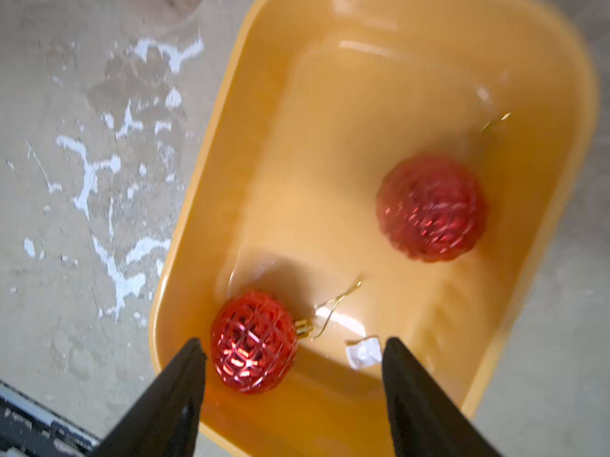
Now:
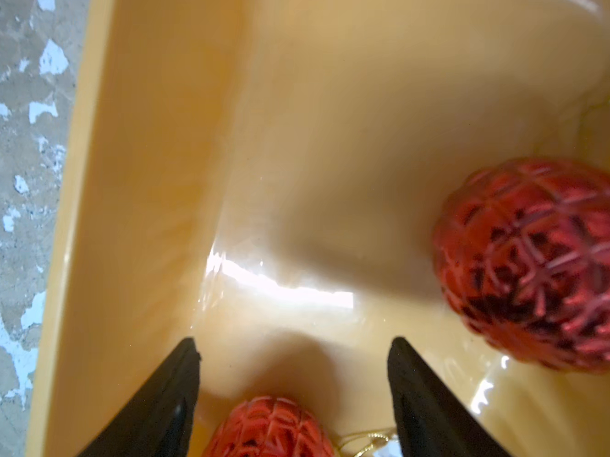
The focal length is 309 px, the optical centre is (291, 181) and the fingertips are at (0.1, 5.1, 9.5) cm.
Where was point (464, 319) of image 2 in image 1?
[387, 236]
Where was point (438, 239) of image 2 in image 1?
[378, 198]
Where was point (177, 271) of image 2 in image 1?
[231, 223]
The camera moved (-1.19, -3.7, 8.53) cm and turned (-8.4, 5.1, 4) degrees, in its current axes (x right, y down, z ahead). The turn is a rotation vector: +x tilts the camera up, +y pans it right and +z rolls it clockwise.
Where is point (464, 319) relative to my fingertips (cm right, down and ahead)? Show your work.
In image 1: (387, 236)
Lens distortion: small
Without the rotation = (387, 236) rotated by (8.4, -5.1, -4) degrees = (358, 184)
Parallax in y = 184 − 319 = -135 px
Pixels from centre = 184 − 181 = 3 px
Depth = (focal length × move down − pixels from centre × move ahead) / parallax = (309 × (-3.7) − 3 × 8.53) / (-135) = (-1143.3 − 25.59) / (-135) = -1168.89 / (-135) = 8.7 cm
Right of the camera ≈ 4.9 cm
Down from the camera ≈ 3.6 cm
From the fingertips = (right, down, depth) − fingertips = (4.9, 3.6, 8.7) − (0.1, 5.1, 9.5) = (4.8, -1.5, -0.8) cm
Between the fingers? maybe
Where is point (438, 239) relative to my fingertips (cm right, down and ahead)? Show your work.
In image 1: (378, 198)
Lens distortion: small
Without the rotation = (378, 198) rotated by (8.4, -5.1, -4) degrees = (349, 148)
Parallax in y = 148 − 239 = -91 px
Pixels from centre = 148 − 181 = -33 px
Depth = (focal length × move down − pixels from centre × move ahead) / parallax = (309 × (-3.7) − (-33) × 8.53) / (-91) = (-1143.3 − (-281.49)) / (-91) = -861.81 / (-91) = 9.5 cm
Right of the camera = (x − centre x) × depth / focal length = (438 − 291) × 9.5 / 309 = 4.5 cm
Down from the camera = (y − centre y) × depth / focal length = (239 − 181) × 9.5 / 309 = 1.8 cm
From the fingertips = (right, down, depth) − fingertips = (4.5, 1.8, 9.5) − (0.1, 5.1, 9.5) = (4.4, -3.3, 0.0) cm
Between the fingers? no
